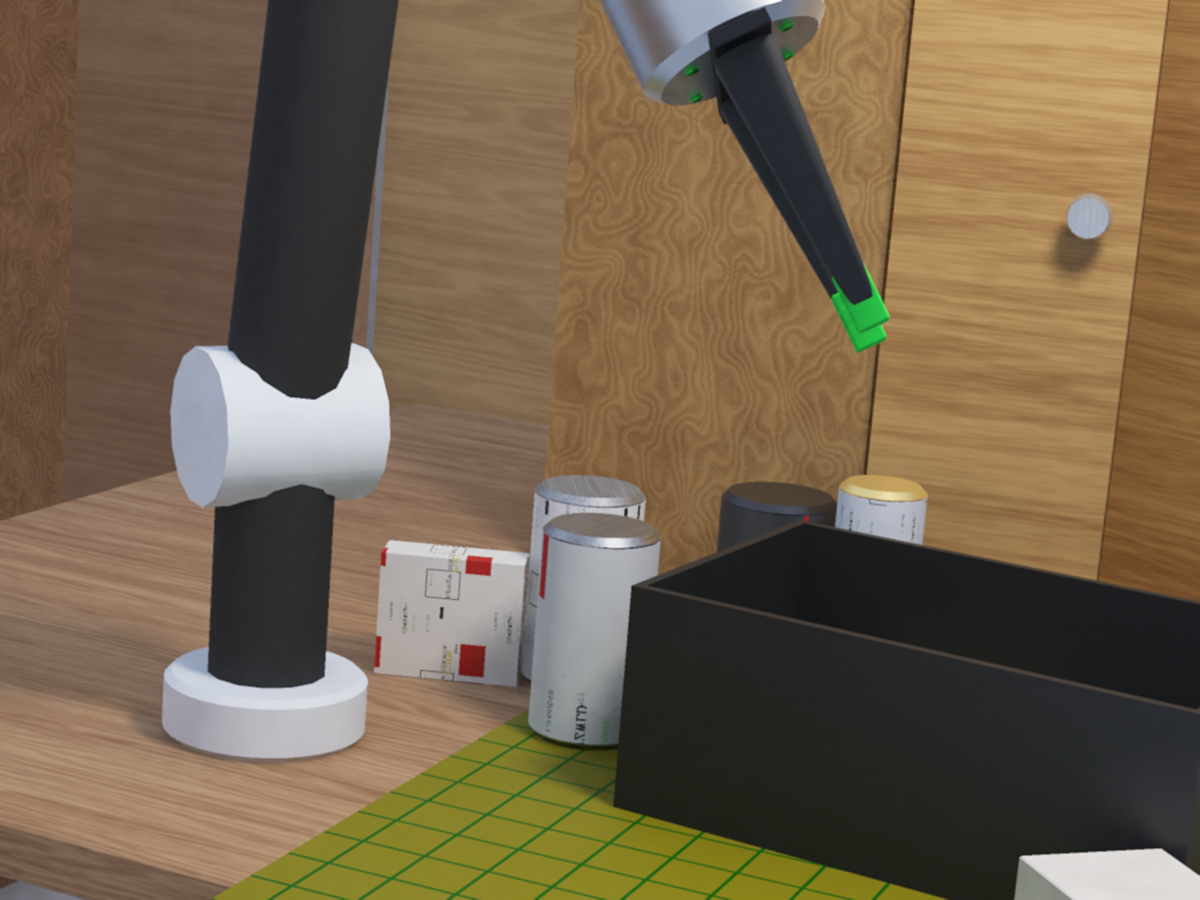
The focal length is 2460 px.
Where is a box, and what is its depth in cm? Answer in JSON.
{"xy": [451, 613], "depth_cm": 146.4}
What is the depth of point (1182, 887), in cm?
108.6
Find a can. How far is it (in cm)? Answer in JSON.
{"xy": [586, 625], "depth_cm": 134.9}
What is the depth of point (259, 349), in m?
1.28
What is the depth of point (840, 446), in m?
1.57
